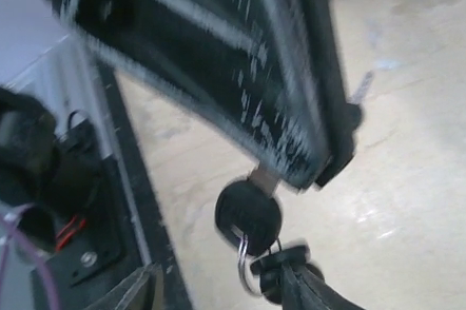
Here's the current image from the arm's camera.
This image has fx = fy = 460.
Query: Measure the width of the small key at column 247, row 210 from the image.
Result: Around 2 cm.
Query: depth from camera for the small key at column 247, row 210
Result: Around 14 cm.
